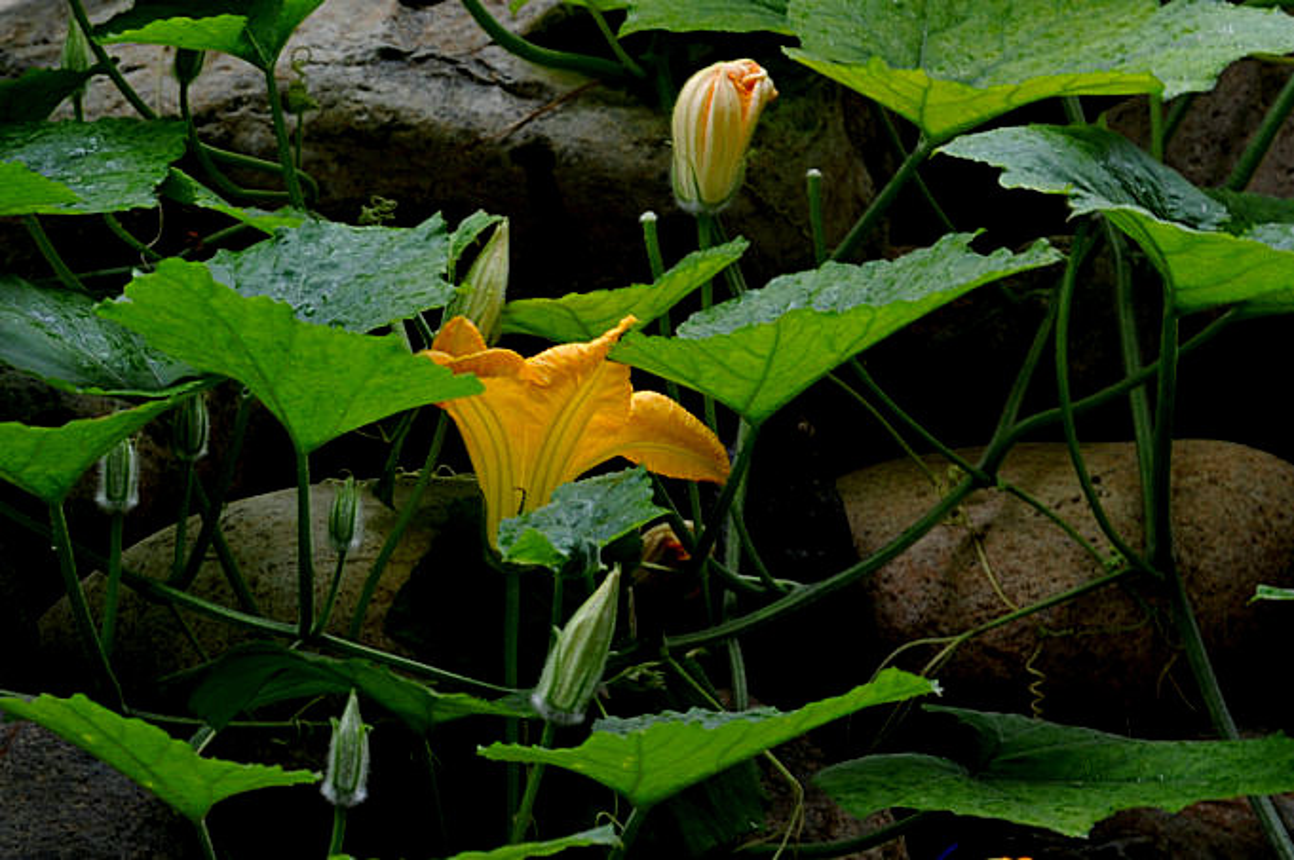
From this vantage point, how far off is the large green leaf at pixel x=698, y=741? (in inches)
=> 36.6 in.
What distance separates the spot at x=561, y=122 from the camera? (in inches)
=> 60.0 in.
Estimate how far from the lens the spot at x=924, y=357 is. (in inches)
=> 65.7 in.
I need to know: is the unopened flower bud at pixel x=578, y=657 over 70 in from the camera?
=> No.
what depth is the yellow flower bud at pixel x=717, y=131 at
(in inches)
=> 47.9 in.
I'd like the distance from the camera to the stone at pixel x=261, y=574. (in inches)
=> 51.0 in.
Tell me the distance from the camera to the yellow pumpkin flower at pixel x=561, y=420. (in inches)
=> 42.9 in.
